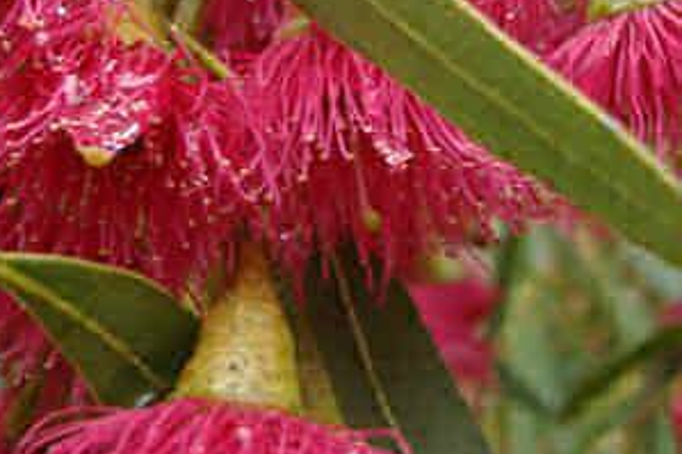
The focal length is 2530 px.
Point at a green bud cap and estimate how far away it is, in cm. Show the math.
Pixel: (245, 345)
Edges: (240, 402), (254, 247)
Apparent size = sqrt((254 - 240)^2 + (402 - 247)^2) = 156 px
Real size: about 1.4 cm
Depth = focal length * real size / apparent size = 2530 * 1.4 / 156 = 22.7 cm
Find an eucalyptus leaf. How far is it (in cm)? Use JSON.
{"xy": [87, 315], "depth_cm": 22.5}
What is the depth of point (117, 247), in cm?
23.9
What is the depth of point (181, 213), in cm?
23.6
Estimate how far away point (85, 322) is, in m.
0.226
